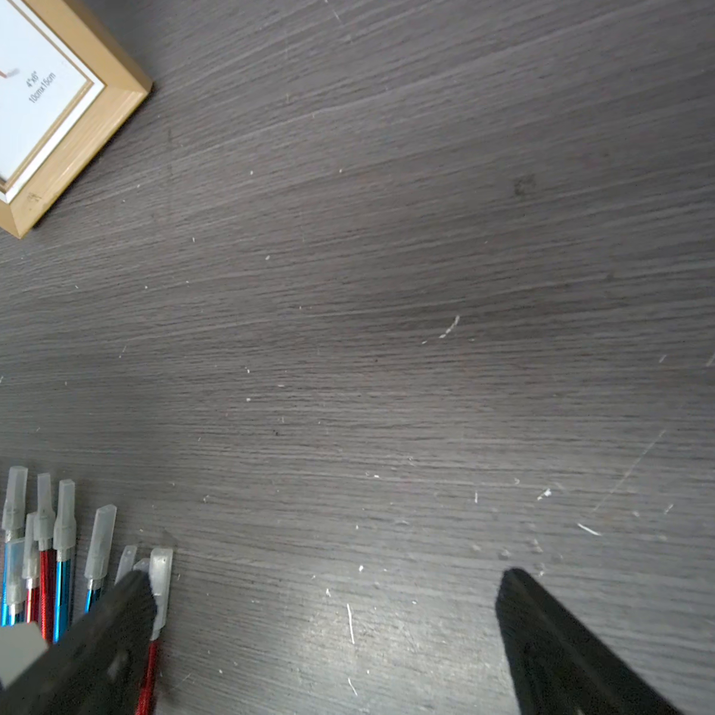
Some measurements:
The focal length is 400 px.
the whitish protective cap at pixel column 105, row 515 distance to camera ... 0.255 m
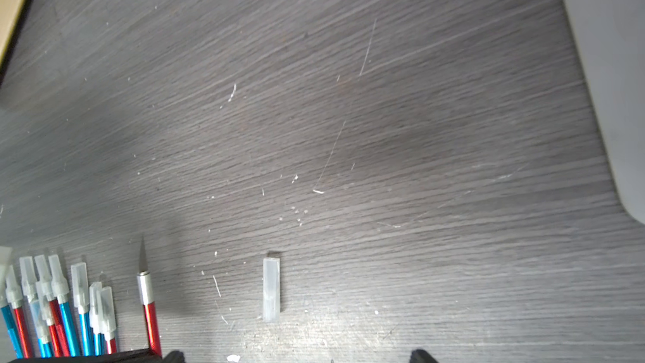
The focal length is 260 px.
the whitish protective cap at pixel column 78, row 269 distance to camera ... 0.272 m
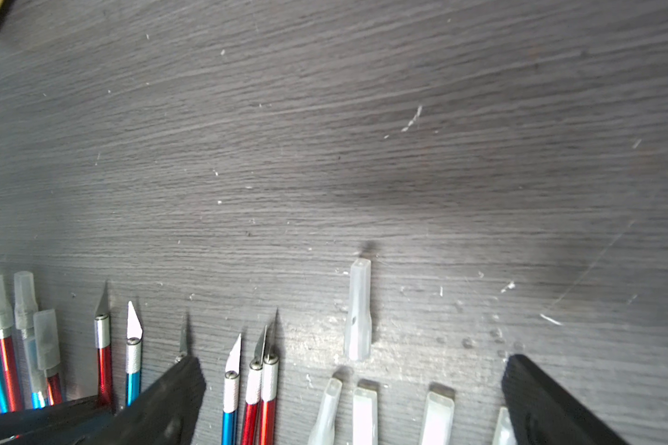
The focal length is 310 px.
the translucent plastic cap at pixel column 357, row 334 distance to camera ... 0.139 m
